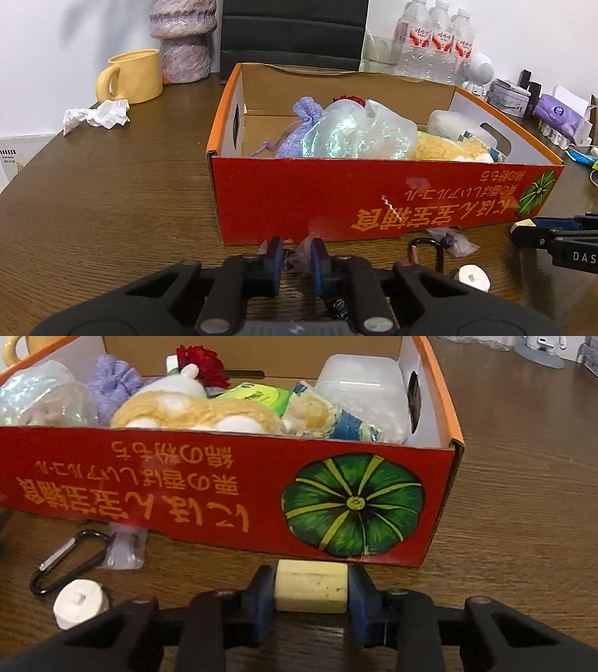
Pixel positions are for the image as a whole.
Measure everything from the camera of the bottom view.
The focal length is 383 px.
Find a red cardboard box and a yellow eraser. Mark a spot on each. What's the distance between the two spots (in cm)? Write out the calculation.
Red cardboard box: pixel (187, 488), depth ≈ 16.6 cm
Yellow eraser: pixel (310, 585), depth ≈ 12.8 cm
Offset in the image plane ≈ 6.5 cm
Depth offset = 16.6 − 12.8 = 3.8 cm
Total distance = √(offset in the image plane² + depth offset²) = √(6.5² + 3.8²) = 7.5 cm
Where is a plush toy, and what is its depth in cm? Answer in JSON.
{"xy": [191, 417], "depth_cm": 19.1}
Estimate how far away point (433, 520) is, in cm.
15.9
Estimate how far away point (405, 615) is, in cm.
8.4
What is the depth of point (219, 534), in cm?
18.4
